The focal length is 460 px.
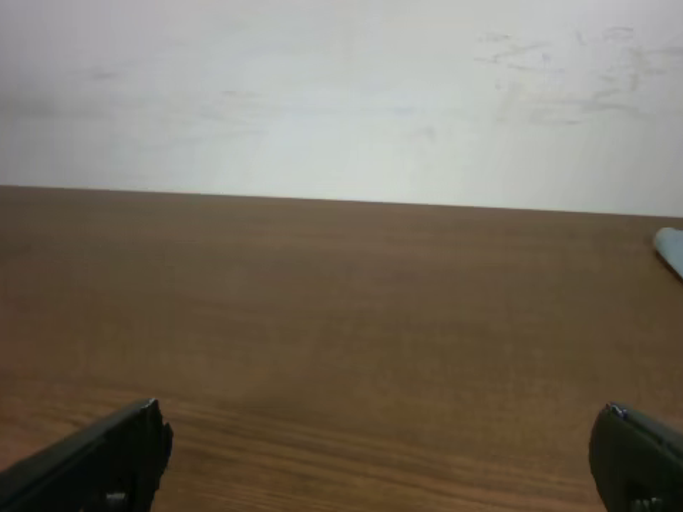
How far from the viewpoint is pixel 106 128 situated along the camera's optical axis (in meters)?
0.698

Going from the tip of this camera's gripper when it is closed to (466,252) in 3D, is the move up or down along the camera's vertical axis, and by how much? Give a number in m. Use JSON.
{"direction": "up", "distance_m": 0.038}

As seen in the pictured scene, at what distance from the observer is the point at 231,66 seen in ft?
1.973

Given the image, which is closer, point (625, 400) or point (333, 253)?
point (625, 400)

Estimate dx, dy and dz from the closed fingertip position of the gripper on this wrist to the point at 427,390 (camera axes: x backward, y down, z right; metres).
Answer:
(-0.237, 0.063, 0.055)

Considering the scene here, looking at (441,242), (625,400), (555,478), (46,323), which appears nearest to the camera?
(555,478)

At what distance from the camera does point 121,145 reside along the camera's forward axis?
0.704 metres

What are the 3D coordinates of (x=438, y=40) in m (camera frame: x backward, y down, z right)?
(-0.518, -0.246, 0.112)

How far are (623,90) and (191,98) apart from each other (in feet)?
1.766

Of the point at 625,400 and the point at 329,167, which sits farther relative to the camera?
the point at 329,167

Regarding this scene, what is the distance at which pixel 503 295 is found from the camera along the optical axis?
426mm

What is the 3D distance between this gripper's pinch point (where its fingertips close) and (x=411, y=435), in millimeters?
223

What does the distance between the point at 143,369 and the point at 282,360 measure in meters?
0.111

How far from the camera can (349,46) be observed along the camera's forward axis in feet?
1.800

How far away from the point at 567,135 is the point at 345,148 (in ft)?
0.903

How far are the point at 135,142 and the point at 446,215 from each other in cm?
46.1

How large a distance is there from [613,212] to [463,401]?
38.1 cm

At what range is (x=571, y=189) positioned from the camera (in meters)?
0.554

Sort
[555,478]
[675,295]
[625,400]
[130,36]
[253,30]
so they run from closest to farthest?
[555,478] < [625,400] < [675,295] < [253,30] < [130,36]

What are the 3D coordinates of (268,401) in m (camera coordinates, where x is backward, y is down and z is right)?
(-0.336, 0.105, -0.052)

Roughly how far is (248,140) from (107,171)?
0.818 ft

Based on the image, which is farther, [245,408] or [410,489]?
[245,408]

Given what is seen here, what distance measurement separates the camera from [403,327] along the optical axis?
39.7 centimetres

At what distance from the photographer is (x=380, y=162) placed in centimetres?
60.6

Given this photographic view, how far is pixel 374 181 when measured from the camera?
2.036ft

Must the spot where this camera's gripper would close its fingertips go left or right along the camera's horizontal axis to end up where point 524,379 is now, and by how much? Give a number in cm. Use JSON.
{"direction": "right", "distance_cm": 12.8}

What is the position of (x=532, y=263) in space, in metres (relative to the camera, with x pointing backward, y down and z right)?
(-0.469, 0.008, 0.201)
